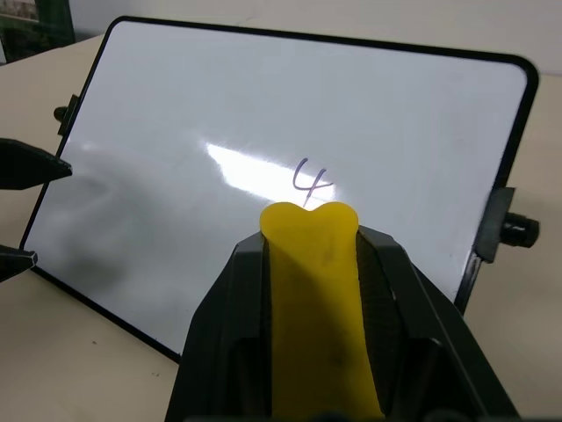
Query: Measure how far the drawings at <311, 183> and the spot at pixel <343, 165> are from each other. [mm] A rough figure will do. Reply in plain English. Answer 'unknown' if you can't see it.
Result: Approximately 19 mm.
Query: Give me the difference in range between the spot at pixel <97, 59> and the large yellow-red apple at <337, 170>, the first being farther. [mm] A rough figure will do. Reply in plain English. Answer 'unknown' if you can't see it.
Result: unknown
